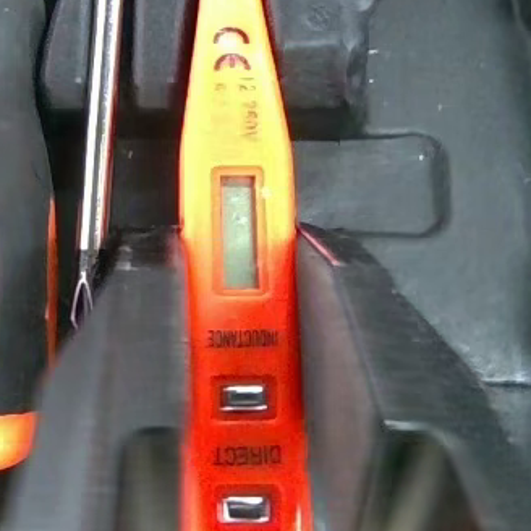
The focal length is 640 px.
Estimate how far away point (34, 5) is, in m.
0.106
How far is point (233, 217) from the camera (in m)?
0.090
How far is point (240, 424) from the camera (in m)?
0.086
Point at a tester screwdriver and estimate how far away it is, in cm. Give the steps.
Position in the image: (237, 230)
Opposite edges: (180, 197), (293, 197)
Apparent size = 293 - 180 = 113 px
Actual size: about 1.6 cm
Depth = focal length * actual size / apparent size = 640 * 1.6 / 113 = 9.1 cm
